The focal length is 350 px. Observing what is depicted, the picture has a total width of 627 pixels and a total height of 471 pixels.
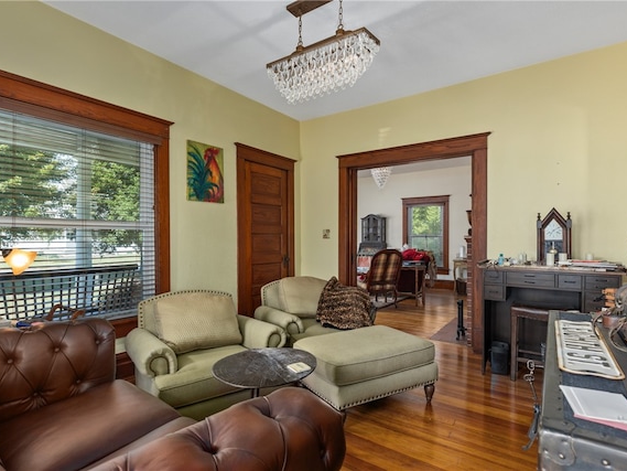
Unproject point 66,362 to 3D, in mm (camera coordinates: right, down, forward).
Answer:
(-1324, 680, 1864)

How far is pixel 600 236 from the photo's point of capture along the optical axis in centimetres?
331

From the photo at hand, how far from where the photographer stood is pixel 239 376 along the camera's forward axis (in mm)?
1972

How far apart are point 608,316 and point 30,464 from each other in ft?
7.32

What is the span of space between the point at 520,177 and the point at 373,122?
1858 millimetres

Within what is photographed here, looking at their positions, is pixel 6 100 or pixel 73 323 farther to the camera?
pixel 6 100

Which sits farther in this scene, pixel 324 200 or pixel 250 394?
pixel 324 200

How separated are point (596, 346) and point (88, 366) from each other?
7.61 ft

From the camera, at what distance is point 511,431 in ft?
7.61

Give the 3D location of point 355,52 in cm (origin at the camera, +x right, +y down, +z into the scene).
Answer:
(28, -122, 236)

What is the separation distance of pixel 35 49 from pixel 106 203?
1211mm

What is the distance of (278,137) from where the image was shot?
15.8 feet

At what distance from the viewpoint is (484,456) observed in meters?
2.07

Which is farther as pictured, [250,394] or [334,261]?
[334,261]

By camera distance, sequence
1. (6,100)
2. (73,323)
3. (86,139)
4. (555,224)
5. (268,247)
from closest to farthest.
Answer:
(73,323)
(6,100)
(86,139)
(555,224)
(268,247)

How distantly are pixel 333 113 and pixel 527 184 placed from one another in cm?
258

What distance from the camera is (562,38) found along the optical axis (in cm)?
311

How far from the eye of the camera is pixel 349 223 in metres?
4.85

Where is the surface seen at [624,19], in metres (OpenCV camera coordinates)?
(2.47, -1.72, 2.84)

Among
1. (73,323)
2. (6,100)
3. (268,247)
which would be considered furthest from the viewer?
(268,247)

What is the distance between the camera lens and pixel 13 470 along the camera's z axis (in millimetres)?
1284

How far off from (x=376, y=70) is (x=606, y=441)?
367 cm

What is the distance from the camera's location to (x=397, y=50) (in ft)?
10.7
